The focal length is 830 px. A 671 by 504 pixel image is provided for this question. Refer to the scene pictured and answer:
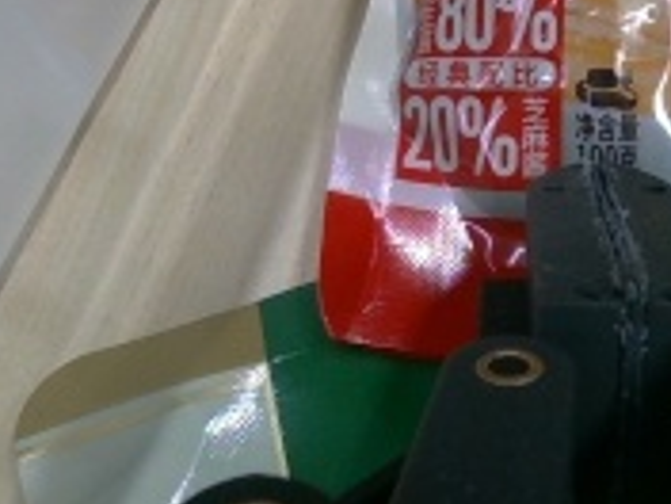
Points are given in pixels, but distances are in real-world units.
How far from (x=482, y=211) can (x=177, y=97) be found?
51mm

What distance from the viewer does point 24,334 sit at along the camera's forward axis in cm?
11.7

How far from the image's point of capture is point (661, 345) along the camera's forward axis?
6.8cm

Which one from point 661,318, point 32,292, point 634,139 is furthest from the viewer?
point 32,292

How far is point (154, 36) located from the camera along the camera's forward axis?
0.13m

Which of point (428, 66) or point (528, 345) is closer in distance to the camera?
point (528, 345)

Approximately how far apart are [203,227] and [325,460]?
0.124 ft

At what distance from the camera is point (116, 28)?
0.394ft

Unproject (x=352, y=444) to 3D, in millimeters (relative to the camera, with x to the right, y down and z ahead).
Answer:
(3, 22, 99)

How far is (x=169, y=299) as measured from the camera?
11.6cm

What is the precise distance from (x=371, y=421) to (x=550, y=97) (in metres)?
0.04

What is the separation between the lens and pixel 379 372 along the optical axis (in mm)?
103

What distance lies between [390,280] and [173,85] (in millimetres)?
47

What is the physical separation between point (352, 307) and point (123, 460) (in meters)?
0.03

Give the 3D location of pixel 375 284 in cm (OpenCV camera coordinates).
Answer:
(0.5, 0.4, 10.5)

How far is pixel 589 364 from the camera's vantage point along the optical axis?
7.0cm

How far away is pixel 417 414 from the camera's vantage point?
100 mm

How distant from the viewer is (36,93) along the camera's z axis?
10.7 centimetres

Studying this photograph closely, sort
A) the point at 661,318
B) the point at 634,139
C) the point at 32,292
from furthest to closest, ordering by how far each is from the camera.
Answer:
1. the point at 32,292
2. the point at 634,139
3. the point at 661,318

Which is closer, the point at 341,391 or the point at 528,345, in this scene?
the point at 528,345

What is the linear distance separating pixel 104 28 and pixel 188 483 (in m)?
0.06

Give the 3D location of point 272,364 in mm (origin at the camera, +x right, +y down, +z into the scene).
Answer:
(-7, 13, 106)

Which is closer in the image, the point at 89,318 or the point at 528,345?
the point at 528,345
